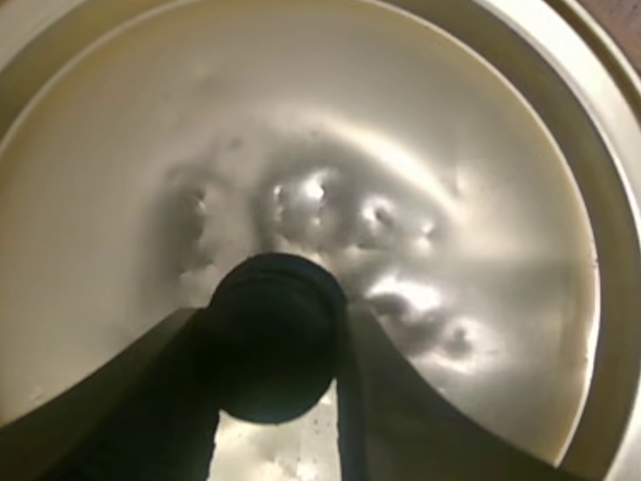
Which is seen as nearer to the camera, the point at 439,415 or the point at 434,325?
the point at 439,415

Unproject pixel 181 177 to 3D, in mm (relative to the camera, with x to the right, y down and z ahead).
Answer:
(-30, -14, 143)

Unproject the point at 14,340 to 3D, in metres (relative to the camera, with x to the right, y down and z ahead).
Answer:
(-0.066, 0.021, 0.148)

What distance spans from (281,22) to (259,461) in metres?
0.091

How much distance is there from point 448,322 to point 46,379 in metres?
0.088

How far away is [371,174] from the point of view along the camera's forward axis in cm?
14.0

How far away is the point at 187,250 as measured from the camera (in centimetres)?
14.6

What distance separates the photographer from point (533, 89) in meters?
0.134

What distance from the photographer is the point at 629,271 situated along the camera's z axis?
0.440 ft

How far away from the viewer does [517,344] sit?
0.142 meters

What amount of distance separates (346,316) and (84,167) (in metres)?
0.066

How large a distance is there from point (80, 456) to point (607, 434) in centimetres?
10.9

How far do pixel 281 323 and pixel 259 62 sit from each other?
55 mm

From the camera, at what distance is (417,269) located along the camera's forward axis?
5.59 inches

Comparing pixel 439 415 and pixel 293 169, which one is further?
pixel 293 169

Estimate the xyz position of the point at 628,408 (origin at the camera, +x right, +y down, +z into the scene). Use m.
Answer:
(0.064, 0.035, 0.138)

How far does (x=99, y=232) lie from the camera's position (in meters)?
0.145

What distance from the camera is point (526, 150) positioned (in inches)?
5.41

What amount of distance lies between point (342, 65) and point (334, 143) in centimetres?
1.7

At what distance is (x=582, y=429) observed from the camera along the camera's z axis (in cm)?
14.1

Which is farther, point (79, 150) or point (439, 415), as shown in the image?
point (79, 150)
